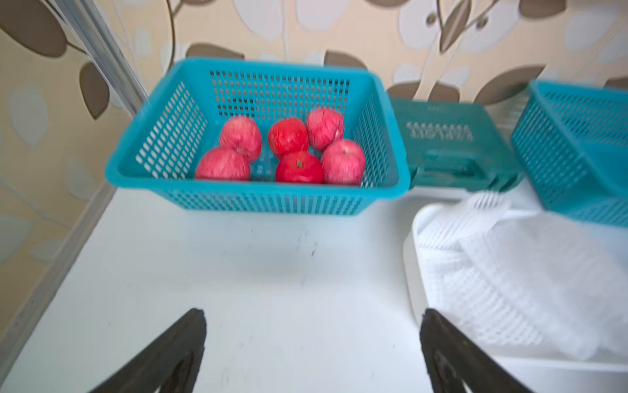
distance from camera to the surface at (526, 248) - 25.9 cm
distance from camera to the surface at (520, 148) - 43.4 cm
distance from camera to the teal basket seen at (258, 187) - 24.2 cm
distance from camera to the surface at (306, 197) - 28.7 cm
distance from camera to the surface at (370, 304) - 27.9 cm
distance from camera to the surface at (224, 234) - 31.9 cm
